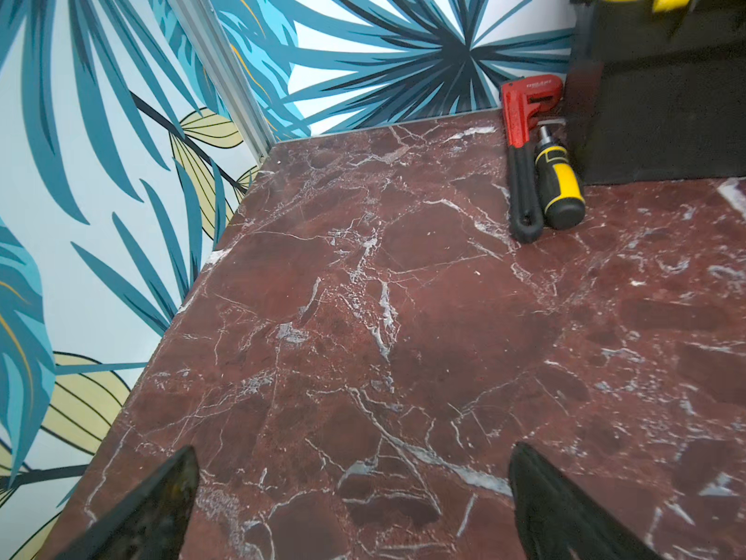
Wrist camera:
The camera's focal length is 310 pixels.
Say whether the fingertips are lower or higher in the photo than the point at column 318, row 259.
Lower.
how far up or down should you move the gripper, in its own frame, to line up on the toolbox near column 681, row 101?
Up: 9.3 cm.
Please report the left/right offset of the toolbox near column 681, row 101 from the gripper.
Right: 21.5 cm.
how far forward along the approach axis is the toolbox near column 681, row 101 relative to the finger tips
16.9 cm.
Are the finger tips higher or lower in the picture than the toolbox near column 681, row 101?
Lower.
